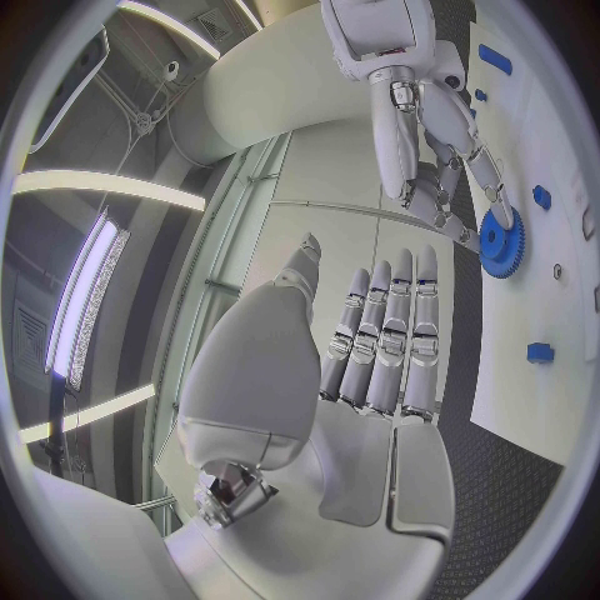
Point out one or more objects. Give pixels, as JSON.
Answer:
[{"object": "gear", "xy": [503, 241]}]

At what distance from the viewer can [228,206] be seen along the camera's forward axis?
1.928m

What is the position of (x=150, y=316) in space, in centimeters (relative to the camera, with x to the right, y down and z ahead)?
(-166.2, 12.3, 141.0)

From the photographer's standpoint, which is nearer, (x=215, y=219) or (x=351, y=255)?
(x=351, y=255)

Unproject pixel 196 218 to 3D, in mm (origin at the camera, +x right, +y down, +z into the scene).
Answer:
(-1202, -769, 1615)

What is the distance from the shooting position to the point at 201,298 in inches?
72.75

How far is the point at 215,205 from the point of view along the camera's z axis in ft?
5.710

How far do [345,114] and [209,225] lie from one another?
1.711 meters

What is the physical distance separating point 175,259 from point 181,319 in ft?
1.782

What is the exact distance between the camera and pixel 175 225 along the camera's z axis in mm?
1584

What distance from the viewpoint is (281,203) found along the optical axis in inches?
49.98

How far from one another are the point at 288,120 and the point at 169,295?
1808mm

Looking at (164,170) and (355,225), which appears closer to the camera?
(355,225)

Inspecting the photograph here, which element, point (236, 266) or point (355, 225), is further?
point (236, 266)

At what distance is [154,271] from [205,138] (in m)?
1.311

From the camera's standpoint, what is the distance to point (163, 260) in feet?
4.926

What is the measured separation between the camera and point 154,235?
144.4cm

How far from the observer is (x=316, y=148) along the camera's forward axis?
125.7 centimetres
